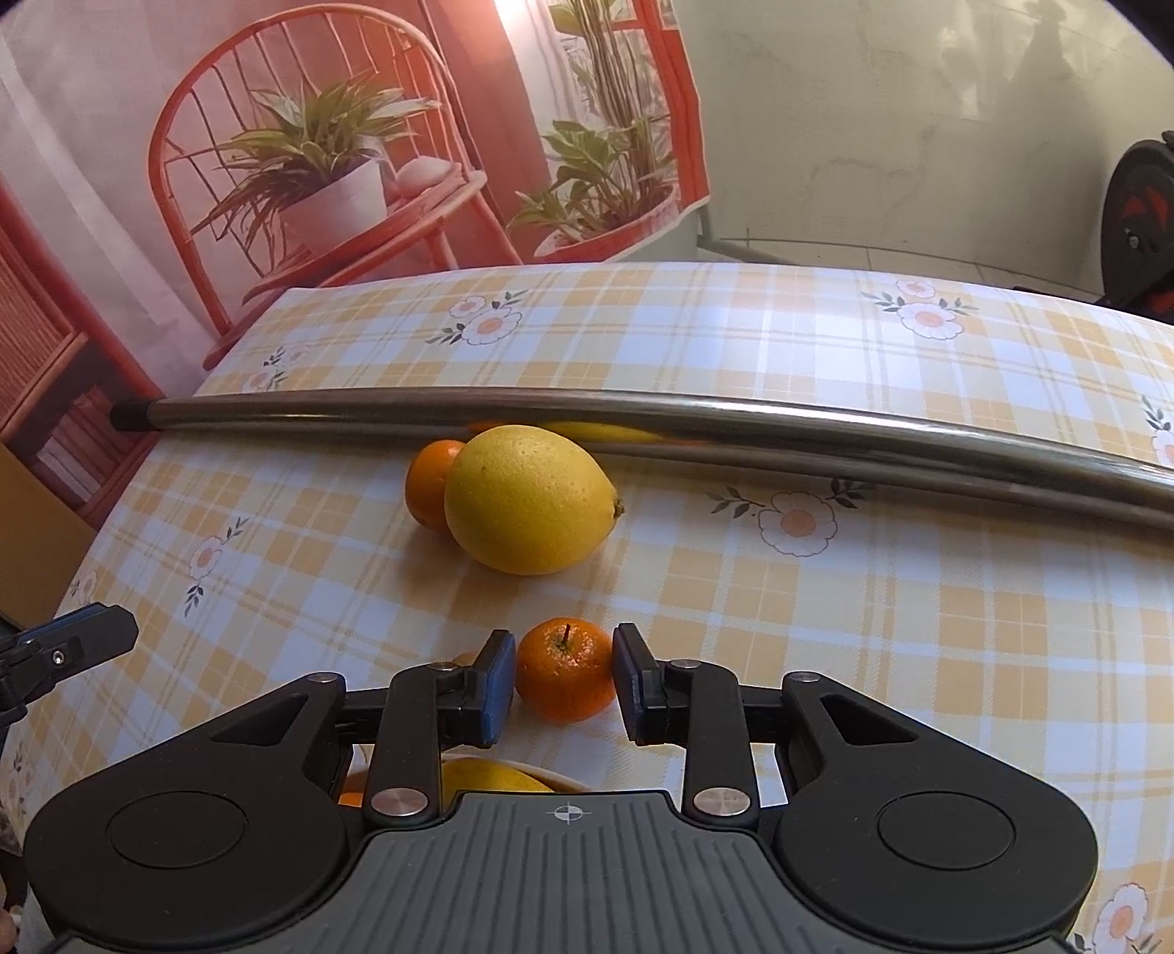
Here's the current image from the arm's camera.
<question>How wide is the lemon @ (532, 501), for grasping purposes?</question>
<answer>2.3 inches</answer>
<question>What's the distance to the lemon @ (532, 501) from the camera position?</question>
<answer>7.2 inches</answer>
